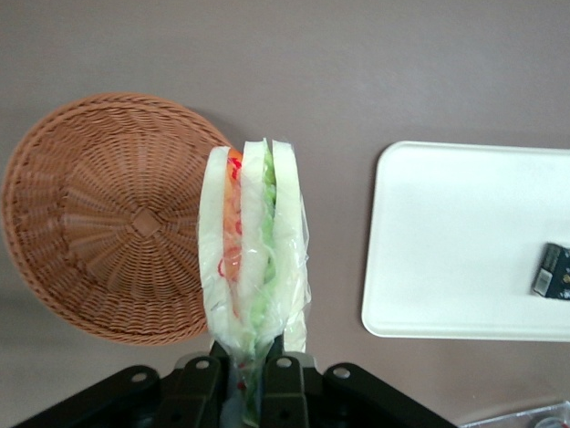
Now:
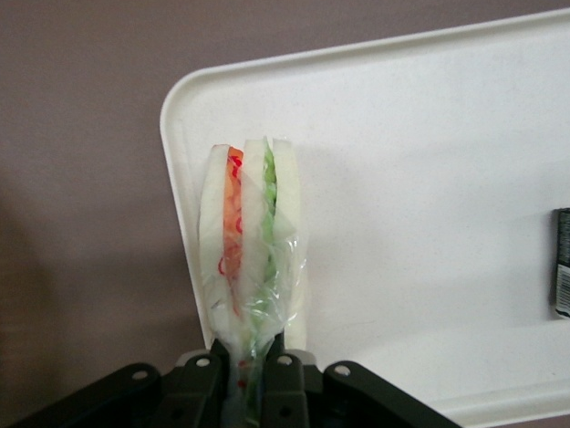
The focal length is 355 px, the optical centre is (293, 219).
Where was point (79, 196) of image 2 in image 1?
[322, 187]
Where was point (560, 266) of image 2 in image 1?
[542, 269]
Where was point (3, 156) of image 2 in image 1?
hidden
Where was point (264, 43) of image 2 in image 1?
[436, 132]
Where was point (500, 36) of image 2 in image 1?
[546, 154]
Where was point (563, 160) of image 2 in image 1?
[558, 219]
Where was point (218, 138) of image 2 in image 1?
[400, 173]
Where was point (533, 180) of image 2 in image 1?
[541, 225]
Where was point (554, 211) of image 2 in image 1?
[546, 243]
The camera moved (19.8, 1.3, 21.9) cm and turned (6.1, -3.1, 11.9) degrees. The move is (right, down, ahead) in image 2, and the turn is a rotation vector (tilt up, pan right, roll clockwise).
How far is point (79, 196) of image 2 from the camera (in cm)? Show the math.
Match in image 1: (322, 187)
Lens distortion: small
With the camera's turn undone = (322, 187) rotated by (-6.1, 3.1, -11.9) degrees = (338, 217)
Disparity in x = 338 - 79 = 259 px
Pixels from centre = 338 - 293 = 45 px
Depth = (focal length · move right - pixels from centre · move ahead) / disparity = (355 · 19.8 - 45 · 21.9) / 259 = (7029 - 985.5) / 259 = 6043.5 / 259 = 23.3 cm
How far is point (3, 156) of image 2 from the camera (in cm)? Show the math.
Match in image 1: hidden, so can't triangulate
Depth ≈ 22.8 cm
